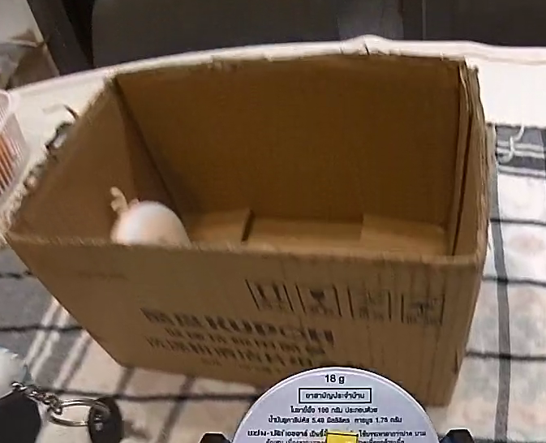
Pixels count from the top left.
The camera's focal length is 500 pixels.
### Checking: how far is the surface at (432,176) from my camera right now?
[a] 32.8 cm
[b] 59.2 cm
a

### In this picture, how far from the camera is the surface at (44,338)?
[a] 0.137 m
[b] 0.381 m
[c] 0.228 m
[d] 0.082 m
b

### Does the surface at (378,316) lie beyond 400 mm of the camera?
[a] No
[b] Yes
a

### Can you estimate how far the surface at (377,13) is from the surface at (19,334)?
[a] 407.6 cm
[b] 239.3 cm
b

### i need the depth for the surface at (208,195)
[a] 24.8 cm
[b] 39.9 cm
b

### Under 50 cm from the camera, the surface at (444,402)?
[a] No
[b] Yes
b

